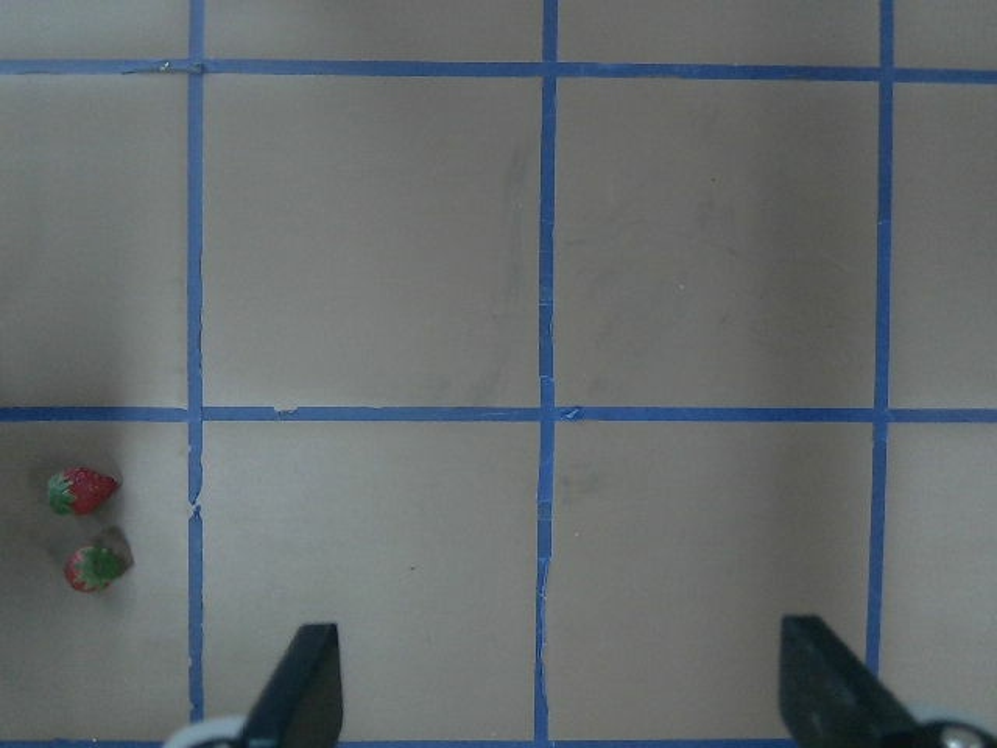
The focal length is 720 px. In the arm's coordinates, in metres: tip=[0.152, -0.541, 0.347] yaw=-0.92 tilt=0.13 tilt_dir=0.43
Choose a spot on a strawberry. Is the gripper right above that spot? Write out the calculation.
Strawberry: pixel (78, 490)
Going straight down, the gripper lands at: (510, 472)
Offset right in the image ≈ -0.285 m
Offset up in the image ≈ -0.002 m
Image right, in the arm's axes = (cos(yaw), sin(yaw)) = (cos(-0.92), sin(-0.92)) = (0.606, -0.796)
Image up, in the arm's axes = (-sin(yaw), cos(yaw)) = (0.796, 0.606)
Move = offset right × image right + offset up × image up = -0.285 × (0.606, -0.796) + (-0.002) × (0.796, 0.606) = (-0.174, 0.226) m
Target = tip + move = (0.152, -0.541) + (-0.174, 0.226) = (-0.022, -0.315) m
Distance to move = √((-0.174)² + 0.226²) = 0.285 m
Lined up (within 0.02 m)? 0.285 ≥ 0.02, so no
